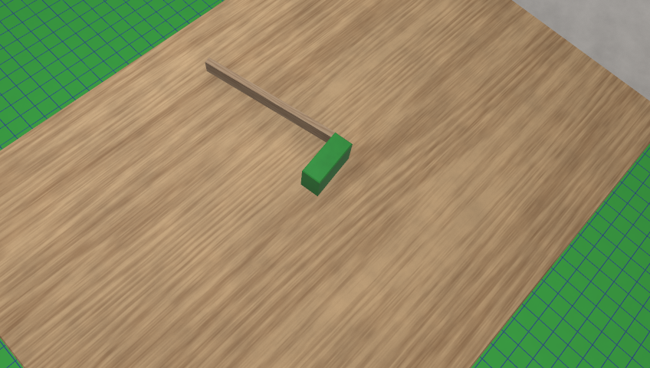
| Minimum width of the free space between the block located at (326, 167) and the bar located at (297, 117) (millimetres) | 5 mm |
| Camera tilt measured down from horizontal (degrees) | 66° |
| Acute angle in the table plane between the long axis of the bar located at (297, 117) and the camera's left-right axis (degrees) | 32° |
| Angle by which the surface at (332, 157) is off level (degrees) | 0° |
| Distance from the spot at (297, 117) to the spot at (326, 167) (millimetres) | 104 mm |
